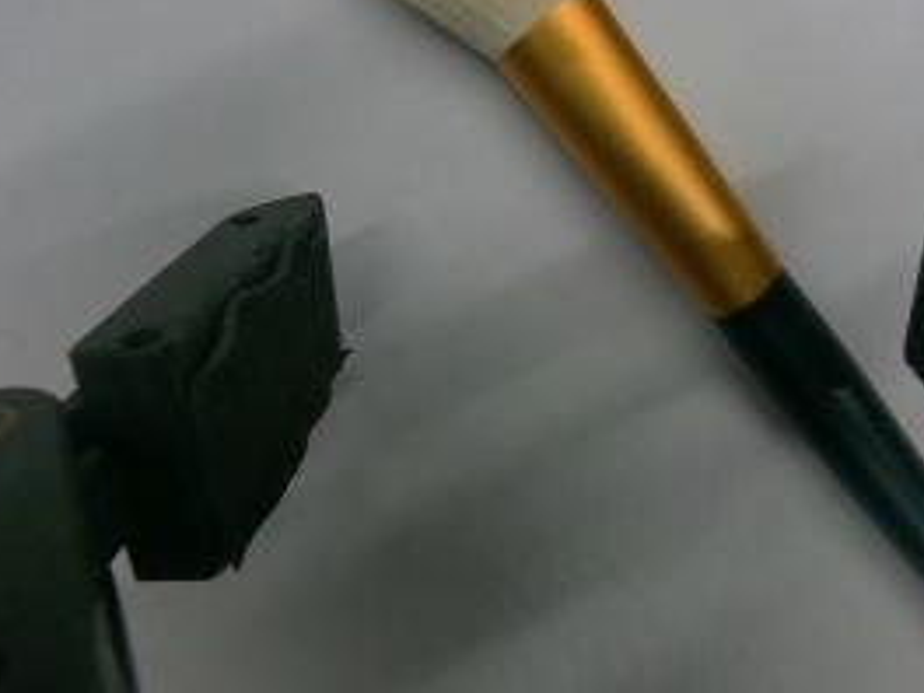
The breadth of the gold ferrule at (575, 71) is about 0.6 inches.
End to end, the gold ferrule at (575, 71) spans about 1.9 inches.
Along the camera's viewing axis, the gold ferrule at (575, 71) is 3.9 inches out.
